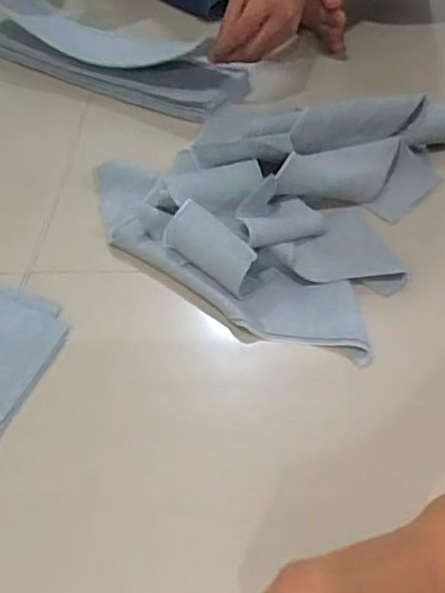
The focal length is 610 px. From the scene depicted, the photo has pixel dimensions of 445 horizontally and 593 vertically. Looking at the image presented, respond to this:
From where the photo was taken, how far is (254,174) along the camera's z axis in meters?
0.61

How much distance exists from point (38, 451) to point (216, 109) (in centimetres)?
47.4

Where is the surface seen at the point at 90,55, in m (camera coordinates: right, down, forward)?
(-0.169, -0.311, 0.810)

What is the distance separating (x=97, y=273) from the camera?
601mm

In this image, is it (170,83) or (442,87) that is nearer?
(170,83)

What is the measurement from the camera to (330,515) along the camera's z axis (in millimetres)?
453

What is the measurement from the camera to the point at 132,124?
0.78 metres

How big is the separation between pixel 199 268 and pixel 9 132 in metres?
0.37

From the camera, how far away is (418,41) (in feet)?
2.89

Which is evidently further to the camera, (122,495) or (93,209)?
(93,209)

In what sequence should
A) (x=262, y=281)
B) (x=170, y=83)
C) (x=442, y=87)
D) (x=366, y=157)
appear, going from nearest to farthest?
(x=262, y=281), (x=366, y=157), (x=170, y=83), (x=442, y=87)

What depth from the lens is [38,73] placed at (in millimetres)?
871

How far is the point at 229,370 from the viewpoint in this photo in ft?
1.68

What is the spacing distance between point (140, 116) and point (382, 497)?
55.2 centimetres

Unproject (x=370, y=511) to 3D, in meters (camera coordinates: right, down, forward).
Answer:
(0.110, 0.161, 0.449)

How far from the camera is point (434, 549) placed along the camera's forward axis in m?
0.30

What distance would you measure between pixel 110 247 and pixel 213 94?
270 mm

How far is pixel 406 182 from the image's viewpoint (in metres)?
0.64

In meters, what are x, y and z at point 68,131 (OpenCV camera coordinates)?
(-0.190, -0.205, 0.778)

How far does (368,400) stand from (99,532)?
0.23m

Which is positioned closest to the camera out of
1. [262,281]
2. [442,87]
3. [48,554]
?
[48,554]

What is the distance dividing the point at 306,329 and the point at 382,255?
4.34 inches

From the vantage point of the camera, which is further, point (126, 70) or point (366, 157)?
point (126, 70)
